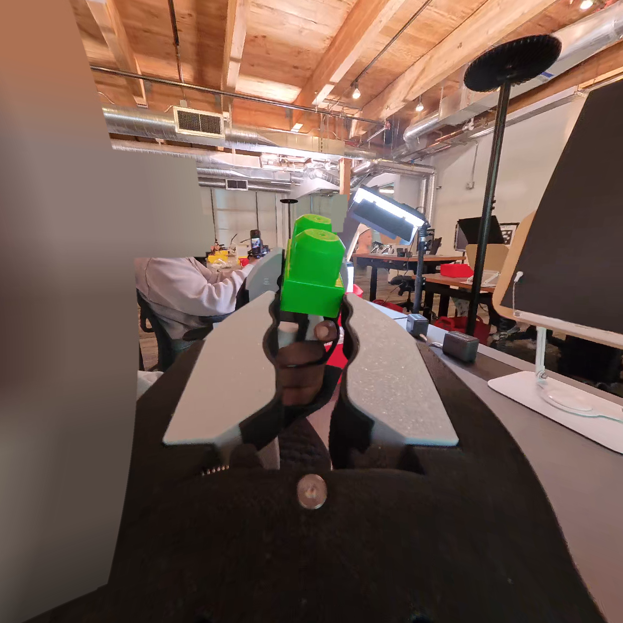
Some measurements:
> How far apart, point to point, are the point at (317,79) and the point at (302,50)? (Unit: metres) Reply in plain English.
The Euclidean distance from the point at (317,79) to the point at (302,50) measures 0.38 meters.
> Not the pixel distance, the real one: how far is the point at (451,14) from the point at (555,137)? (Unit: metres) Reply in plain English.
The segment joining the point at (451,14) and the point at (555,137) has a length of 2.32 meters.
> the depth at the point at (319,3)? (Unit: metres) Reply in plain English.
The camera is separated from the point at (319,3) by 2.75 meters.
